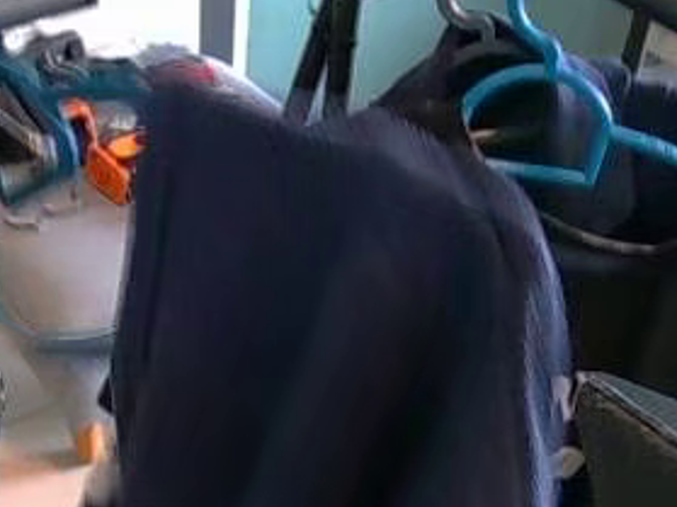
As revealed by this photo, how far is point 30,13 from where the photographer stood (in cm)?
30.3

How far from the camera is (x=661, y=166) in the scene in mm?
472

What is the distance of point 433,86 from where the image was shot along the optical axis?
0.47 metres

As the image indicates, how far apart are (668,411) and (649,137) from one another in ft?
1.27

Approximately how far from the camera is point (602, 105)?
1.492ft

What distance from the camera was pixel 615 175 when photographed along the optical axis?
0.47m

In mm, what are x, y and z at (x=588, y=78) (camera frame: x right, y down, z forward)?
(112, -79, 459)

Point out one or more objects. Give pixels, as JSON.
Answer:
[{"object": "garment", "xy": [338, 500]}]

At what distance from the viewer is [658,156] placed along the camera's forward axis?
46.5cm

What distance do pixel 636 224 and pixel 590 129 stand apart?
0.05 m

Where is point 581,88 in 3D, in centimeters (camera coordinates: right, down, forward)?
(10.7, -7.4, 45.3)

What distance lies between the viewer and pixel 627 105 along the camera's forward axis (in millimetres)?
474

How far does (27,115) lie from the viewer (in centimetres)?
29.2
